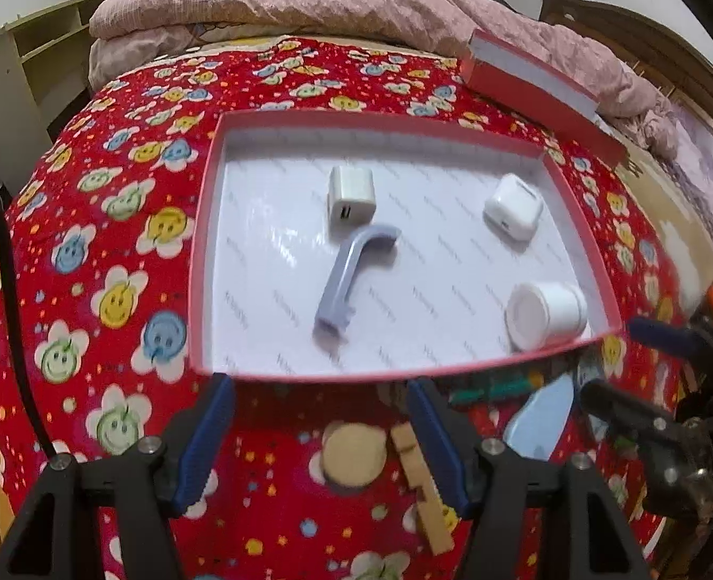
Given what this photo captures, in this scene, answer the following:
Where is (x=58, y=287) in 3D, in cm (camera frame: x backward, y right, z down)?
(-14.3, -18.7, -0.3)

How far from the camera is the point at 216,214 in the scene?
180 millimetres

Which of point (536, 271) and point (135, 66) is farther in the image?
point (135, 66)

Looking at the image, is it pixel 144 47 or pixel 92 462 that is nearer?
pixel 92 462

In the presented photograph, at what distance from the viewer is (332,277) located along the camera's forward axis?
167mm

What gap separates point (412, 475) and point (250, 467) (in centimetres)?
7.8

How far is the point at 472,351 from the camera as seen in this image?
182 mm

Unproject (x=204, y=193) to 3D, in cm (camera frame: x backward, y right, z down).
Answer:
(-15.7, -8.1, -5.3)

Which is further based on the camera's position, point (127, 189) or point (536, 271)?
point (536, 271)

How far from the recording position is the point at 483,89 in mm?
361

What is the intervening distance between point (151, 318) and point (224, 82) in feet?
1.017

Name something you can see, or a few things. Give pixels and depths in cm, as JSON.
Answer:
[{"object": "lilac hook", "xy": [348, 278], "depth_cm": 16.5}, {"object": "tray", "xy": [205, 230], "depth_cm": 15.7}, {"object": "wooden disc", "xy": [352, 454], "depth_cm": 13.8}, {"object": "charger", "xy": [352, 193], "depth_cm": 17.9}]

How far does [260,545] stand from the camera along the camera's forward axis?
4.67 inches

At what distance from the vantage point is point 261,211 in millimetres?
191

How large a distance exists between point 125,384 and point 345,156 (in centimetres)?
20.7

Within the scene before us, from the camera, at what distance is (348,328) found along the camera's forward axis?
6.78 inches

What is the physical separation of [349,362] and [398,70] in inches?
17.50

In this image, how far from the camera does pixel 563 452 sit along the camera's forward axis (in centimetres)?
16.9
